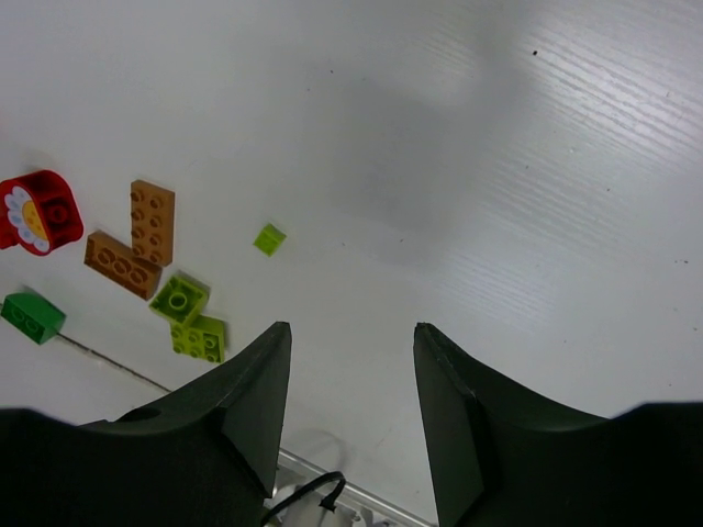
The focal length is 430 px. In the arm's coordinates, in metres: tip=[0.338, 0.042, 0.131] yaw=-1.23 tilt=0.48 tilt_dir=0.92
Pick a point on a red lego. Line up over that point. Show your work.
Red lego: at (40, 219)
Going straight down, the gripper lands at: (416, 203)
Gap right in the image ≈ -0.284 m
Gap up in the image ≈ -0.024 m
Image right, in the arm's axes = (cos(yaw), sin(yaw)) = (cos(-1.23), sin(-1.23)) = (0.334, -0.942)
Image up, in the arm's axes = (-sin(yaw), cos(yaw)) = (0.942, 0.334)
Move = gap right * image right + gap up * image up = -0.284 * (0.334, -0.942) + (-0.024) * (0.942, 0.334) = (-0.117, 0.260) m
New position = tip + move = (0.338, 0.042) + (-0.117, 0.260) = (0.221, 0.302) m
Distance to move = sqrt((-0.117)^2 + 0.260^2) = 0.285 m
Lined up before the move (within 0.02 m)? 0.285 >= 0.02, so no
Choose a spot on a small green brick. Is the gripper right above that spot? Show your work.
Small green brick: at (28, 312)
Going straight down, the gripper lands at: (416, 203)
Gap right in the image ≈ -0.356 m
Gap up in the image ≈ -0.126 m
Image right, in the arm's axes = (cos(yaw), sin(yaw)) = (cos(-1.23), sin(-1.23)) = (0.334, -0.942)
Image up, in the arm's axes = (-sin(yaw), cos(yaw)) = (0.942, 0.334)
Move = gap right * image right + gap up * image up = -0.356 * (0.334, -0.942) + (-0.126) * (0.942, 0.334) = (-0.238, 0.293) m
New position = tip + move = (0.338, 0.042) + (-0.238, 0.293) = (0.100, 0.335) m
Distance to move = sqrt((-0.238)^2 + 0.293^2) = 0.377 m
Lined up (within 0.02 m)? 0.377 >= 0.02, so no
